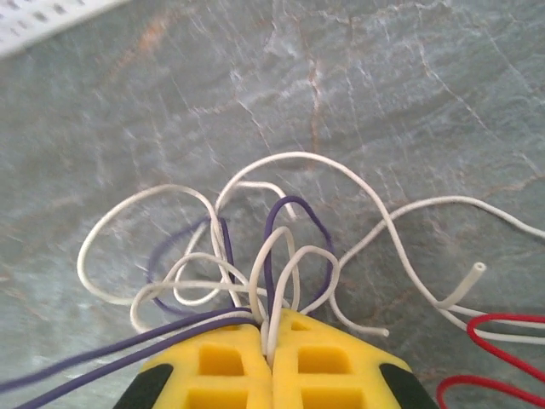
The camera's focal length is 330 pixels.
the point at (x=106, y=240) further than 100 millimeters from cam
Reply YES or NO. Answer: YES
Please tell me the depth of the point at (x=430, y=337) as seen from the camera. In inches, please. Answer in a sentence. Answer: The point at (x=430, y=337) is at a depth of 4.1 inches.
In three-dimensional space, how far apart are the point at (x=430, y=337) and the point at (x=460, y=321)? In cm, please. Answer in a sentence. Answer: Measured in 3D, the distance from the point at (x=430, y=337) to the point at (x=460, y=321) is 1.0 centimeters.
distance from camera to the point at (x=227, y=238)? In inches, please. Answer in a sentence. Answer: The point at (x=227, y=238) sits 5.1 inches from the camera.
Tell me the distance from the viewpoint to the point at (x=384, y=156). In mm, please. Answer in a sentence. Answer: Seen from the camera, the point at (x=384, y=156) lies at a depth of 114 millimeters.
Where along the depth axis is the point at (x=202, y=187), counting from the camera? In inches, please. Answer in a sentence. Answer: In this image, the depth of the point at (x=202, y=187) is roughly 5.4 inches.
